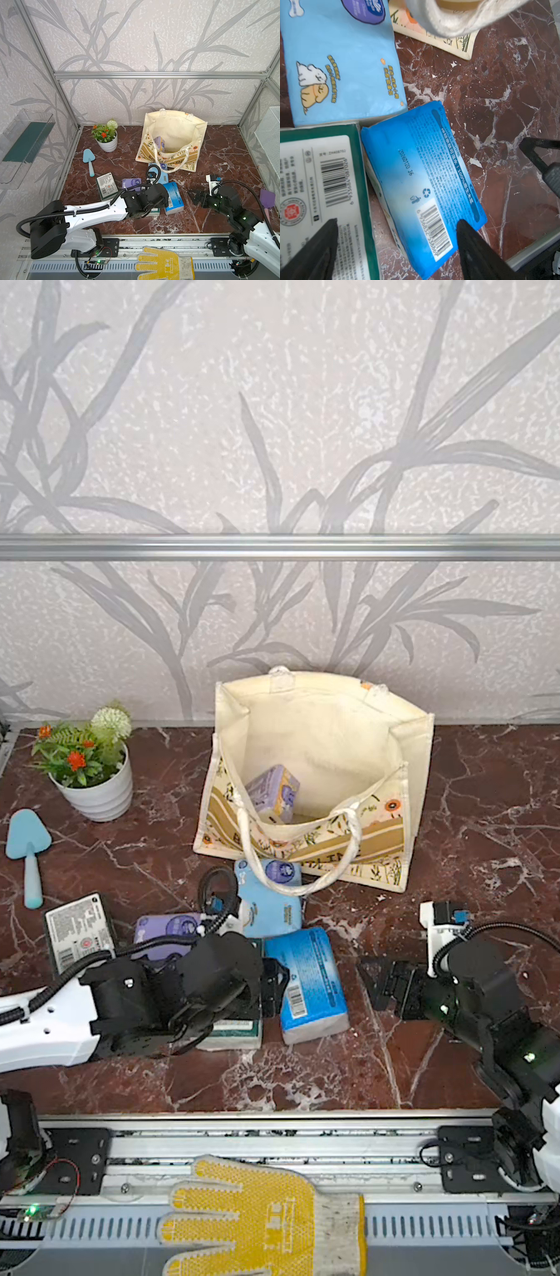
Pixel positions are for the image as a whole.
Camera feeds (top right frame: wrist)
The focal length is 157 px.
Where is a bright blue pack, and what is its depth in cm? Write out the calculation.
Location: (418, 170)
Edges: (396, 116), (451, 256)
Size in the image = sqrt((451 - 396)^2 + (256 - 116)^2) = 150 px
Real size: about 12.5 cm
Depth = focal length * real size / size in the image = 157 * 12.5 / 150 = 13.1 cm
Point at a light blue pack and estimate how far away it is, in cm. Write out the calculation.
Location: (339, 61)
Edges: (286, 67), (397, 52)
Size in the image = sqrt((397 - 286)^2 + (67 - 52)^2) = 112 px
Real size: about 9.9 cm
Depth = focal length * real size / size in the image = 157 * 9.9 / 112 = 13.9 cm
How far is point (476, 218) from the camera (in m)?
0.153
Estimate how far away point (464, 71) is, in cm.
27.4
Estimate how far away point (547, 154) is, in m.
0.334
